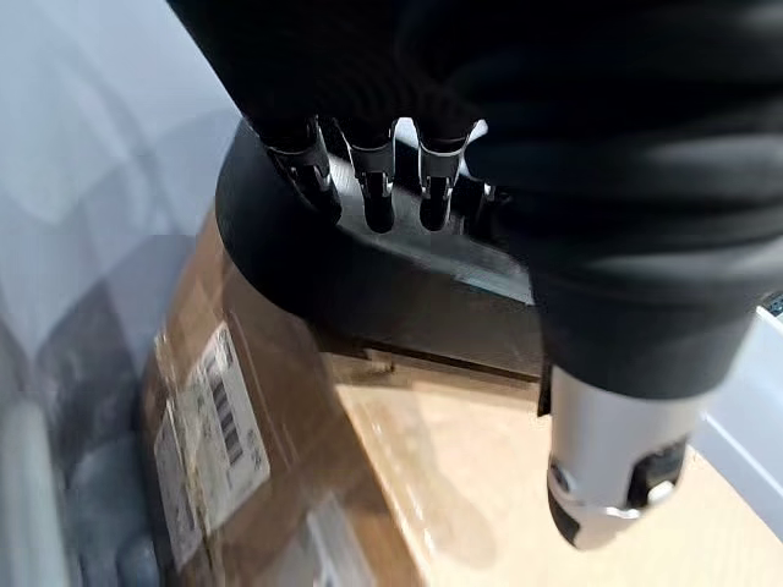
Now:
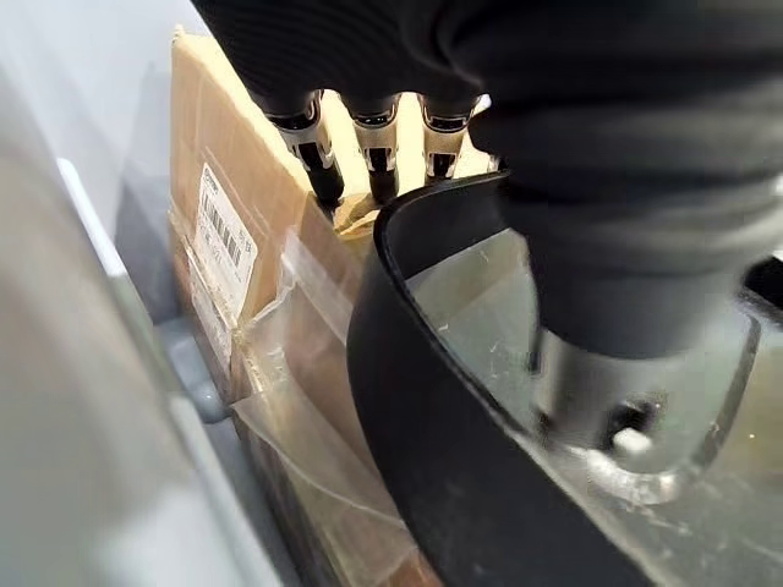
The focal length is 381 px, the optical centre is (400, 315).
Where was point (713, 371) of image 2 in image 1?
out of view
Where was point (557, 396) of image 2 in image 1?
on the gripper
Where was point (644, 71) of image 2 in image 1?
on the gripper
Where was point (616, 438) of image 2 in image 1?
on the gripper
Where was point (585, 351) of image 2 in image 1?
on the gripper
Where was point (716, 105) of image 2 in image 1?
on the gripper
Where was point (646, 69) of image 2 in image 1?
on the gripper
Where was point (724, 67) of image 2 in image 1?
on the gripper
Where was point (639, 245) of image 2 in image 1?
on the gripper
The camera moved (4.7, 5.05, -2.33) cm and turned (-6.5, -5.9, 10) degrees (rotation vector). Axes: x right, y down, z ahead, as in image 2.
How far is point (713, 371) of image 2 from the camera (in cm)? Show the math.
In image 1: out of view, so can't triangulate
Estimated depth ≈ 15.6 cm
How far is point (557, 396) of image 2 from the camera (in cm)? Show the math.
In image 1: it moves with the camera, so can't triangulate
Estimated depth ≈ 7.5 cm
